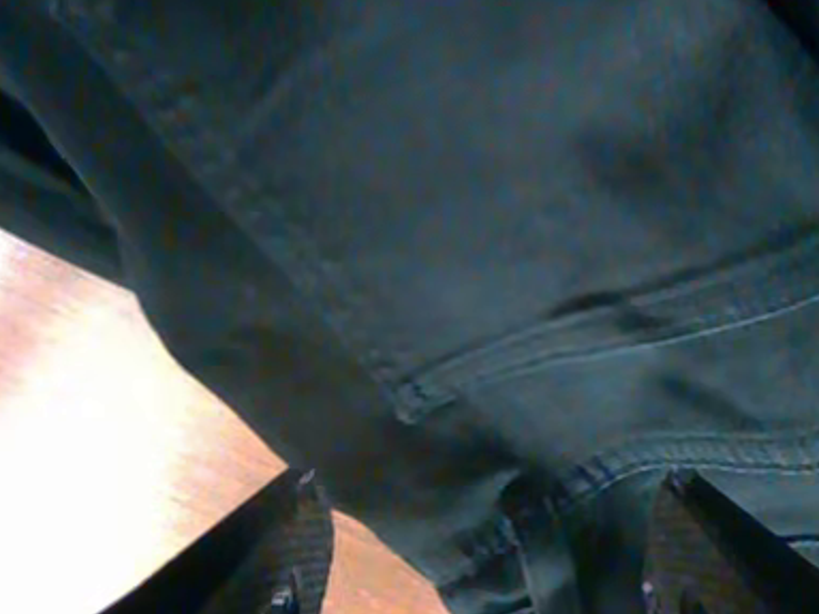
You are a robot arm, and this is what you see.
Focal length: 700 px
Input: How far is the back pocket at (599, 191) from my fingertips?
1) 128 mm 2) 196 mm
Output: 1)
